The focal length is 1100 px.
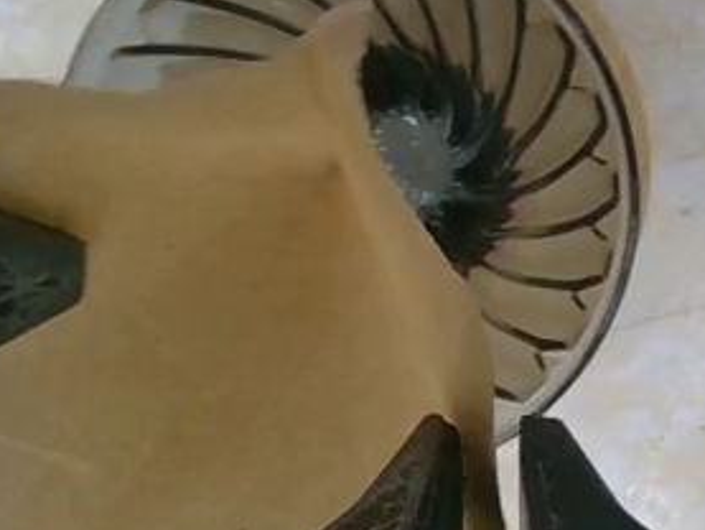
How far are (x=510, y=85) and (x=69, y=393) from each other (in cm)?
10.9

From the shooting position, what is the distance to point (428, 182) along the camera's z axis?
27.4 cm

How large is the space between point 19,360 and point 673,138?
0.777 feet

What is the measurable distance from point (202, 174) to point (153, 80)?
0.229 ft

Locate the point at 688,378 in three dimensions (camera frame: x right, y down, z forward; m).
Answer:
(0.114, 0.038, 0.361)

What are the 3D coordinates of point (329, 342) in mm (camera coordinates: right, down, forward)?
(-3, 11, 159)

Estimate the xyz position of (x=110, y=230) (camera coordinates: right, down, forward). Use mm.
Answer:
(-34, -5, 165)

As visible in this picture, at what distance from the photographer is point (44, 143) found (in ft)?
0.500

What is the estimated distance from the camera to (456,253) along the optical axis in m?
0.263

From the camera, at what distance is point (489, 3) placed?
0.685 feet

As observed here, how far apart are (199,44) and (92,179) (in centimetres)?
6.9

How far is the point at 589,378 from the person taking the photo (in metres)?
0.369

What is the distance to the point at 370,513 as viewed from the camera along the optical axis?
10.6 cm

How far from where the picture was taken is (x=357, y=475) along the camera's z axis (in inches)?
6.36

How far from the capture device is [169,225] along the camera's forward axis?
0.532 ft

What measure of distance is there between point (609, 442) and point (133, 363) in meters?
0.237

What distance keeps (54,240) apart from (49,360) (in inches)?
0.85

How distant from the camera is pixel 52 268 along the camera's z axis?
6.53 inches
